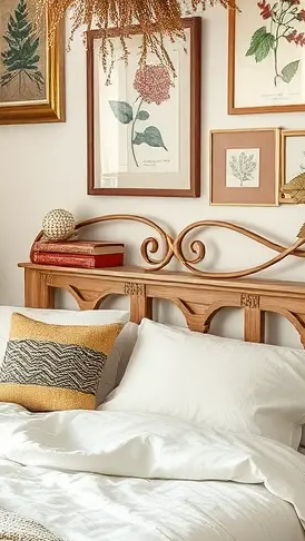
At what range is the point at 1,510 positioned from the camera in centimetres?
228

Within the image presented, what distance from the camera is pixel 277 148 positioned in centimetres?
334

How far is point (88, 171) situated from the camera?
3.88 metres

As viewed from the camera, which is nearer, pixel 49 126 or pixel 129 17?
pixel 129 17

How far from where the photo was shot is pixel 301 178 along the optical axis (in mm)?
3027

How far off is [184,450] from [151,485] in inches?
5.3

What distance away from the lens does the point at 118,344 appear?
3.49m

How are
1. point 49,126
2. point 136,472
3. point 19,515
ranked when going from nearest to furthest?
point 19,515 < point 136,472 < point 49,126

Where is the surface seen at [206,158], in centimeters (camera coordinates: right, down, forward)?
(19, -39, 355)

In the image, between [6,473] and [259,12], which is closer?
[6,473]

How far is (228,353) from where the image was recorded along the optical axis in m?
3.07

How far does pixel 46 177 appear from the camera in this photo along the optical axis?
4.06 metres

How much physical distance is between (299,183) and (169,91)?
0.79 metres

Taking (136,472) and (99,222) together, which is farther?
(99,222)

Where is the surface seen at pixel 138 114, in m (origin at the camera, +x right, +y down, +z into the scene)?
(-0.05, -0.57, 3.71)

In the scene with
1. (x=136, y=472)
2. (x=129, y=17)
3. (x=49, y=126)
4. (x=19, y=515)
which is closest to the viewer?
(x=19, y=515)

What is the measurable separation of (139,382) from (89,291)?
71 cm

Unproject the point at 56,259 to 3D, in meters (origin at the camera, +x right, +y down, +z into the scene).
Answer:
(-0.36, -0.04, 3.80)

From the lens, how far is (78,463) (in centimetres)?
268

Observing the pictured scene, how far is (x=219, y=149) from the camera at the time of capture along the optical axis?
3.50m

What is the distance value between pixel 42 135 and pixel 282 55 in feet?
3.76

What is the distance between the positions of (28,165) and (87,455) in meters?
1.74

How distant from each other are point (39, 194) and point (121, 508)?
194 cm
